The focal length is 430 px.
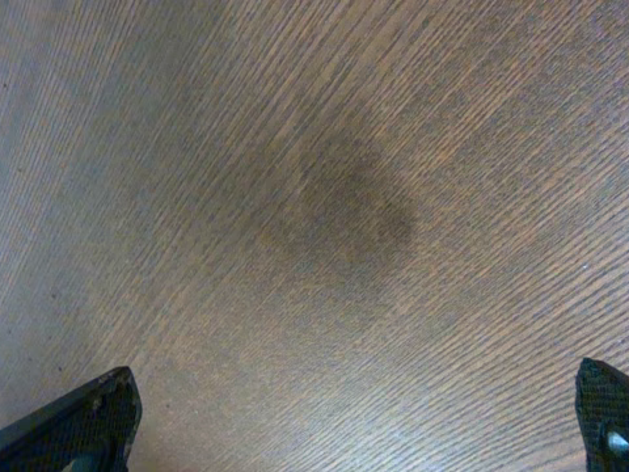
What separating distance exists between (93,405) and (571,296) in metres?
0.15

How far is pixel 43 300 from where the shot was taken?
27.2 cm

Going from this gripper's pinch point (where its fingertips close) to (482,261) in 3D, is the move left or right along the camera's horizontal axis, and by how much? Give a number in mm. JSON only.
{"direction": "right", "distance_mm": 58}

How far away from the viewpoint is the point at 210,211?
20.3cm

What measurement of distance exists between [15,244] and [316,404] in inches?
8.21

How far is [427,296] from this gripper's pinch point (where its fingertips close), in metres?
0.09

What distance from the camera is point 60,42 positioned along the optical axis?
0.21m

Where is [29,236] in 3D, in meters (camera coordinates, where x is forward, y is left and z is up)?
(0.262, 0.169, 0.000)

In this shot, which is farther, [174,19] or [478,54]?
[174,19]

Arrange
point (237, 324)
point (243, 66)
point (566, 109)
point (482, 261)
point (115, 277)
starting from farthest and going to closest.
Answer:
point (115, 277) > point (237, 324) > point (243, 66) > point (482, 261) > point (566, 109)

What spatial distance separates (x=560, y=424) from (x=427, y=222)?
0.314 ft

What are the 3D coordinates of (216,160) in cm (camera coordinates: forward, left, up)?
(19.5, 4.4, 3.4)

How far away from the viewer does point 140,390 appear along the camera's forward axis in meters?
0.09

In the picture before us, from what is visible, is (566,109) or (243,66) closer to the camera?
(566,109)

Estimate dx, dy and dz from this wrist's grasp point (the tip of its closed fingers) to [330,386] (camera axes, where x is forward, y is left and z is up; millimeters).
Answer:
(106, -2, -36)

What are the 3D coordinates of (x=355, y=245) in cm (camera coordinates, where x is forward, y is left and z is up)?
(17.7, -1.8, -0.4)

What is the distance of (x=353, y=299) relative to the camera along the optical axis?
18.4cm

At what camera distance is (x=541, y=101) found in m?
0.14

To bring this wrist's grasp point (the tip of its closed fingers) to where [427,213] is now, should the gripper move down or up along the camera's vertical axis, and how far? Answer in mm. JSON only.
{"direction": "up", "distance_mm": 43}

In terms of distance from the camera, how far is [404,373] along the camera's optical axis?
0.602 feet

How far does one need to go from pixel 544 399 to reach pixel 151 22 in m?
0.23

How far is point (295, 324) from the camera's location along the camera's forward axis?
20.0cm

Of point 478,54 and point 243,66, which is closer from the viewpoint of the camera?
point 478,54

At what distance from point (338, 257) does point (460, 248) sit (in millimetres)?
51

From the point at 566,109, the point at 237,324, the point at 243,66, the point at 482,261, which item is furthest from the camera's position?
the point at 237,324

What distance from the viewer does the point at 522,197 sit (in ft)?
0.48

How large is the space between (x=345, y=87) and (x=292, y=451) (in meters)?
0.18
